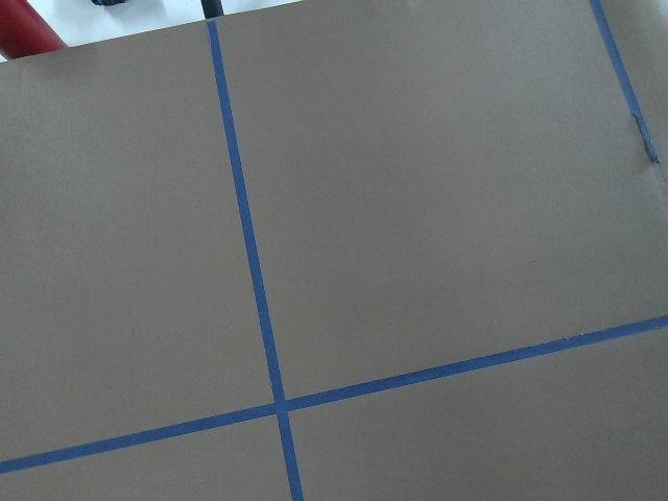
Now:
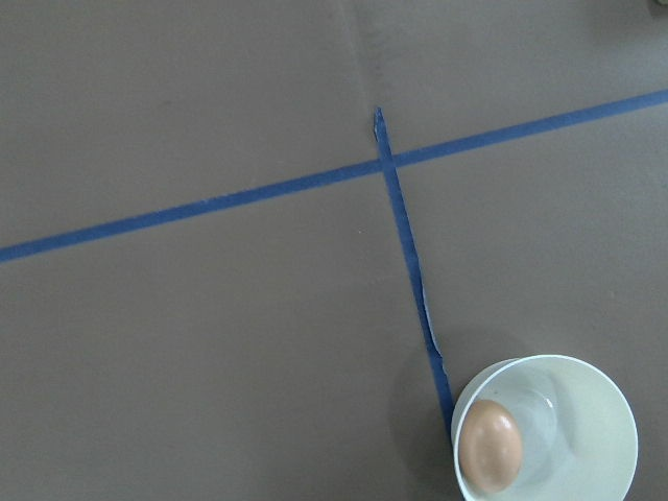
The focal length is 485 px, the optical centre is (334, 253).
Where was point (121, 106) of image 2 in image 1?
[500, 263]
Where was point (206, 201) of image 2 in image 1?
[567, 338]
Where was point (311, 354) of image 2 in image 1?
[656, 467]
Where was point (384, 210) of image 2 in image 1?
out of view
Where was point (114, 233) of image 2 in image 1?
[498, 360]
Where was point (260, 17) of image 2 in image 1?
[599, 198]
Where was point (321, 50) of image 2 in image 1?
[647, 223]
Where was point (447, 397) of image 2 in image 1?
out of view
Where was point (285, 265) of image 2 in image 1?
[630, 391]
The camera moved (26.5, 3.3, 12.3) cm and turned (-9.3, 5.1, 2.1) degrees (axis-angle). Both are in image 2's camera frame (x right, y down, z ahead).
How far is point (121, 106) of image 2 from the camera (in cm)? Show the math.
In image 1: (500, 263)
Lens distortion: small
With the camera's turn undone = (500, 263) rotated by (9.3, -5.1, -2.1) degrees = (453, 179)
Disparity in x = 453 - 121 = 332 px
Pixels from centre = 453 - 334 = 119 px
Depth = (focal length · move right - pixels from centre · move ahead) / disparity = (485 · 26.5 - 119 · 12.3) / 332 = (12852.5 - 1463.7) / 332 = 11388.8 / 332 = 34.3 cm
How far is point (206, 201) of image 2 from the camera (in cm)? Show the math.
In image 1: (567, 338)
Lens distortion: small
With the camera's turn undone = (567, 338) rotated by (9.3, -5.1, -2.1) degrees = (515, 249)
Disparity in x = 515 - 206 = 309 px
Pixels from centre = 515 - 334 = 181 px
Depth = (focal length · move right - pixels from centre · move ahead) / disparity = (485 · 26.5 - 181 · 12.3) / 309 = (12852.5 - 2226.3) / 309 = 10626.2 / 309 = 34.4 cm
